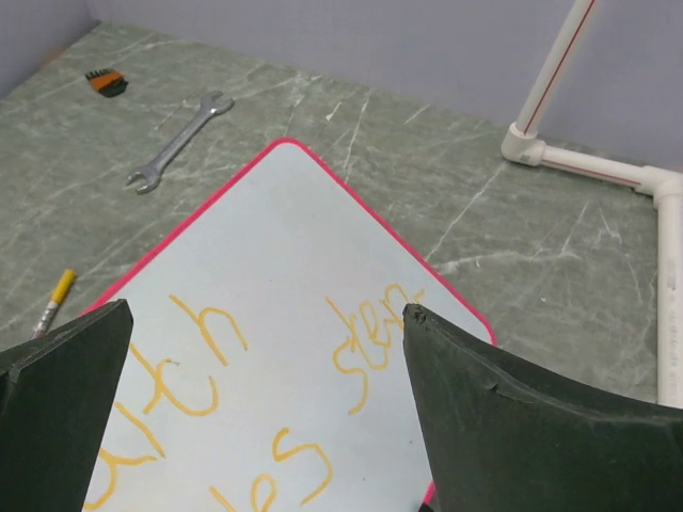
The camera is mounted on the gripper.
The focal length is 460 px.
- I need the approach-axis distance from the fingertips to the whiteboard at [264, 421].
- about 4.4 centimetres
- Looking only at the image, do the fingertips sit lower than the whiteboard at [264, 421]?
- no
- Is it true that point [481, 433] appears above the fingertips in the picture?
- no
